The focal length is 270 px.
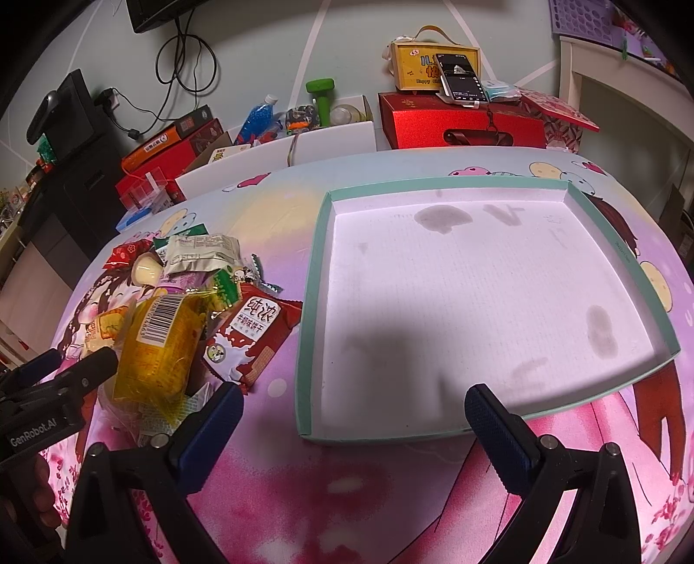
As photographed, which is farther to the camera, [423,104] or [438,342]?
[423,104]

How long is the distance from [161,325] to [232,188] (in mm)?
320

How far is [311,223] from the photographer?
279 millimetres

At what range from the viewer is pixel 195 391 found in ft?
0.561

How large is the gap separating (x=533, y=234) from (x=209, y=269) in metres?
0.321

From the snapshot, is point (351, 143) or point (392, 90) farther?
point (392, 90)

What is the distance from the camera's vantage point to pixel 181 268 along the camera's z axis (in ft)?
0.713

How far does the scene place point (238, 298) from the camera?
0.682 feet

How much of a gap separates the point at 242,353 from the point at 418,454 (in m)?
0.128

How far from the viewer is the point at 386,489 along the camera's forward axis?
125mm

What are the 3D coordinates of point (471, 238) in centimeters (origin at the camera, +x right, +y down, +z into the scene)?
(11.0, -6.2, 22.1)

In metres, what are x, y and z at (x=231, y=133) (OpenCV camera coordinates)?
(-0.359, -0.514, 0.616)

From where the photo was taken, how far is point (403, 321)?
0.610ft

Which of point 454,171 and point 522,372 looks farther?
point 454,171

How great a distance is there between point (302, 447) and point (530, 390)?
148mm

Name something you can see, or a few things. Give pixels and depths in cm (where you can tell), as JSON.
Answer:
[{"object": "phone", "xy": [459, 80]}, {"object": "table stand red gift boxes", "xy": [459, 123], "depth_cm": 38.4}, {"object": "shallow teal-rimmed tray", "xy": [312, 303], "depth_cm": 18.6}]

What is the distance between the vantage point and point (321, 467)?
0.139 meters

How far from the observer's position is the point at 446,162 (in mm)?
323
